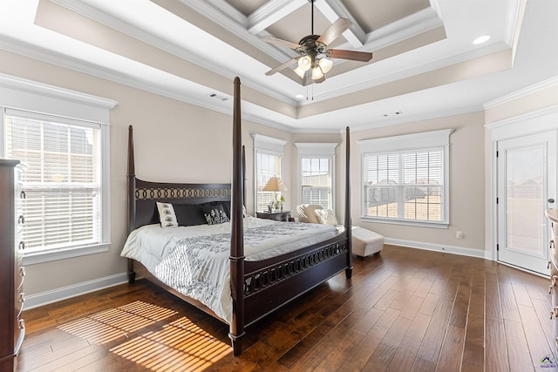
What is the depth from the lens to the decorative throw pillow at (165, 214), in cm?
350.4
